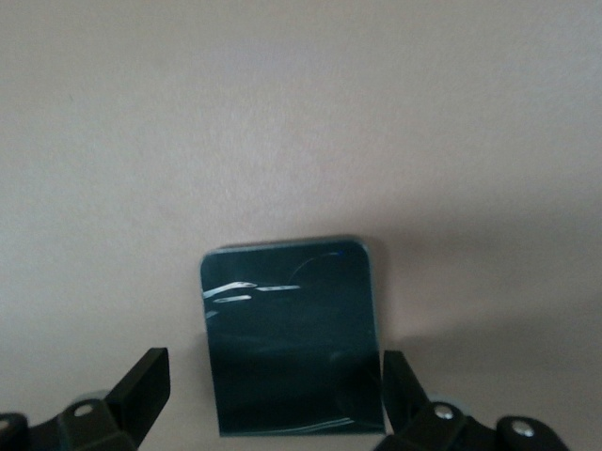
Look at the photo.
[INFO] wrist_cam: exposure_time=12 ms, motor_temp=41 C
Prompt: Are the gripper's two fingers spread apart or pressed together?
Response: Spread apart

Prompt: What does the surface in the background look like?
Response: Plain, smooth and beige-grey

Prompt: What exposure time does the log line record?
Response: The log records an exposure time of 12 ms.

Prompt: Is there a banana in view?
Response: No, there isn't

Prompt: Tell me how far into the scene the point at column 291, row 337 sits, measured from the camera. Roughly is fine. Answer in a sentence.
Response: The distance from the camera to the point at column 291, row 337 is 6 inches.

